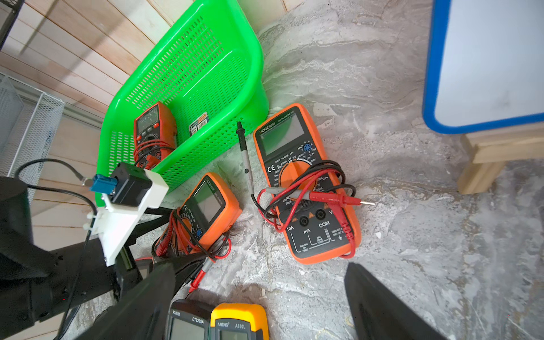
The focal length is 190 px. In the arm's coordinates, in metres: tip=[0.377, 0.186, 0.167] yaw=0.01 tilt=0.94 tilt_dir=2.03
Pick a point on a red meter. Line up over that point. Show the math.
Red meter: at (155, 129)
Spot straight below the gripper: (324, 259)
Error right in the picture: about -0.297 m
Error up in the picture: about 0.212 m
Picture right, in the arm's axes = (cos(yaw), sin(yaw)) = (cos(0.01), sin(0.01)) = (1.000, 0.010)
Picture up, in the arm's axes = (-sin(yaw), cos(yaw)) = (-0.010, 1.000)
Move = error right * picture right + error up * picture up = -0.297 * (1.000, 0.010) + 0.212 * (-0.010, 1.000) = (-0.299, 0.209) m
Target = tip + move = (0.377, 0.186) + (-0.299, 0.209) = (0.078, 0.395) m
Length of the move = sqrt((-0.299)^2 + 0.209^2) = 0.365 m
Lined up already (within 0.02 m)? 0.365 >= 0.02, so no
